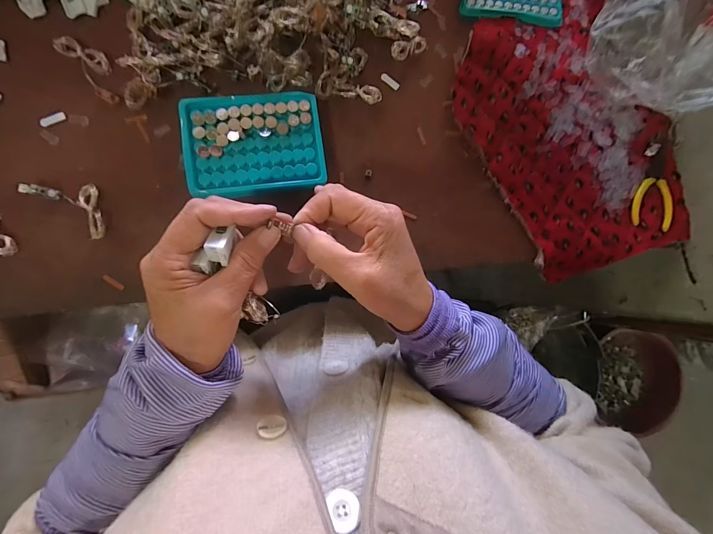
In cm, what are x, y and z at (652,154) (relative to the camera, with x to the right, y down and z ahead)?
(35.6, -13.5, 40.0)

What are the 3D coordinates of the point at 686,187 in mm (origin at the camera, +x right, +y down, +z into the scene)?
(419, -101, 422)

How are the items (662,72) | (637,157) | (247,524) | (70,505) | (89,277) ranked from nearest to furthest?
1. (247,524)
2. (70,505)
3. (89,277)
4. (662,72)
5. (637,157)

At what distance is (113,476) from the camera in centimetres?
24.6

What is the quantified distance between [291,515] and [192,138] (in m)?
0.325

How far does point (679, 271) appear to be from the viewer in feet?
1.455

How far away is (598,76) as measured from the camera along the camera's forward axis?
1.348 feet

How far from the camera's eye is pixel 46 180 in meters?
0.331

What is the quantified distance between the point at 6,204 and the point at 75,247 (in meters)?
0.074

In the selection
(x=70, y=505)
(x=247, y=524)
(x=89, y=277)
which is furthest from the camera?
(x=89, y=277)

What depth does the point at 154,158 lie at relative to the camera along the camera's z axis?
35.1 centimetres

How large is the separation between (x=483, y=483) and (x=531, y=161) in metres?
0.345

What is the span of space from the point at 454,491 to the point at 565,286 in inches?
21.49

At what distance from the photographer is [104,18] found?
1.144ft

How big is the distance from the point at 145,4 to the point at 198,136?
0.535 ft

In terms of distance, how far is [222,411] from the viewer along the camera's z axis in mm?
265

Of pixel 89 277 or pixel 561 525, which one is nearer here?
pixel 561 525

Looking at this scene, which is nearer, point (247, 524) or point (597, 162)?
point (247, 524)

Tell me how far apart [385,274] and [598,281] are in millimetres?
513

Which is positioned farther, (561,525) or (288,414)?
(288,414)

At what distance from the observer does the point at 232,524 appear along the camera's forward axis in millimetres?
195

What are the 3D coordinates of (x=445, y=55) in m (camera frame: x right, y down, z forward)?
(0.105, -0.251, 0.394)

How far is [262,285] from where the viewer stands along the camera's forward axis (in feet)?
0.819
